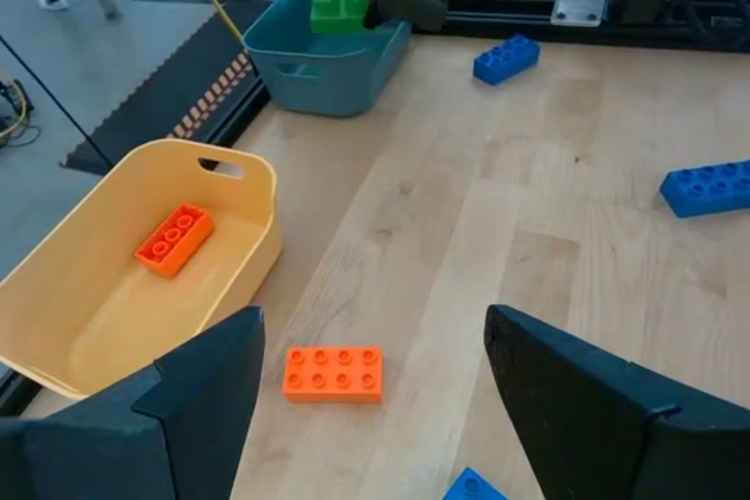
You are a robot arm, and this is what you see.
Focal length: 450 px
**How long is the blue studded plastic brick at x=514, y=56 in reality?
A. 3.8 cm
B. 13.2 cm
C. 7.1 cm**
C

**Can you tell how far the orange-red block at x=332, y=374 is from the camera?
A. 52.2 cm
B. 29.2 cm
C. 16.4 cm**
B

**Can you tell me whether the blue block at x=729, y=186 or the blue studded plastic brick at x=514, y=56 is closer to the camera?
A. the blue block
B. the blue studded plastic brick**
A

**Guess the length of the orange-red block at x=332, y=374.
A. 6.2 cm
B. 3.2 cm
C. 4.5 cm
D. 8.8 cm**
A

